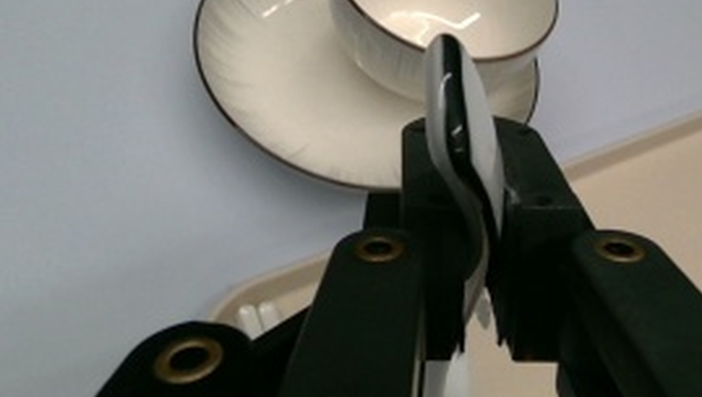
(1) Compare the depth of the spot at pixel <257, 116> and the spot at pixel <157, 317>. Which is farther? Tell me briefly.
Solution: My answer is the spot at pixel <257, 116>.
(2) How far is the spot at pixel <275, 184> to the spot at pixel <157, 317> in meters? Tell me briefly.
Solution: roughly 0.079 m
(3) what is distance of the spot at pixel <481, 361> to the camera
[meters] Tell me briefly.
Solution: I'd say 0.253 m.
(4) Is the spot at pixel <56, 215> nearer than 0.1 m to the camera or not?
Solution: No.
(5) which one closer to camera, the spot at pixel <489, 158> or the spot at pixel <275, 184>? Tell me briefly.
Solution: Going with the spot at pixel <489, 158>.
